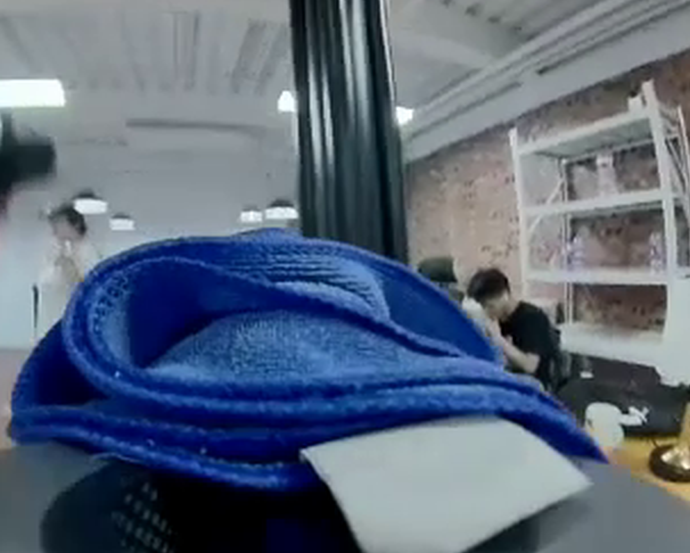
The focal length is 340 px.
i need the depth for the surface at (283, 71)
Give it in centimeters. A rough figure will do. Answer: The depth is 275 centimeters.
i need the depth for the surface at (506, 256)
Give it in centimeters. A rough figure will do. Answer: The depth is 289 centimeters.
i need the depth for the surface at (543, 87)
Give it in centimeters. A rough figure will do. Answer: The depth is 232 centimeters.
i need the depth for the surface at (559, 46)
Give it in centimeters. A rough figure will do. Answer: The depth is 187 centimeters.
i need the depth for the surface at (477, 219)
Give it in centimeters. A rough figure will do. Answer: The depth is 317 centimeters.
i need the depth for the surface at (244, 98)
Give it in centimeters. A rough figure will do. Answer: The depth is 317 centimeters.
